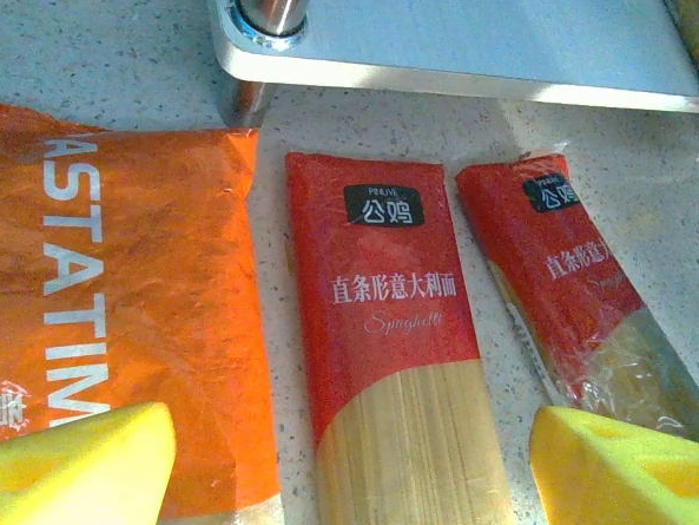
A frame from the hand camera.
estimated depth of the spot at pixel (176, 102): 22.0 cm
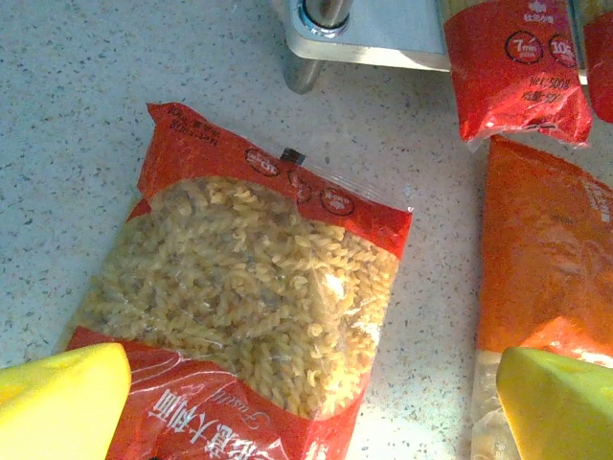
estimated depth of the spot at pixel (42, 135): 22.1 cm
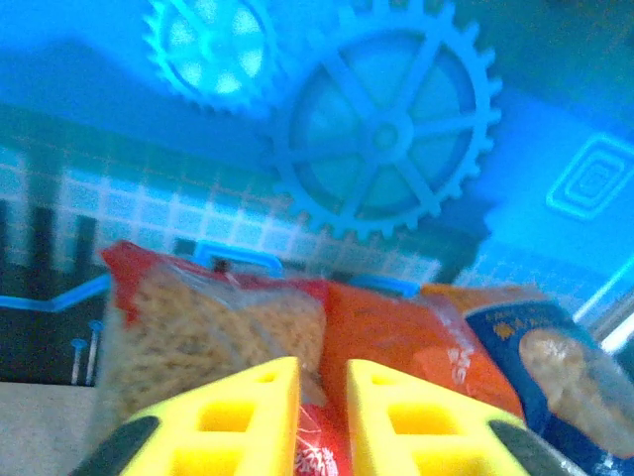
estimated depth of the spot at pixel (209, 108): 39.3 cm
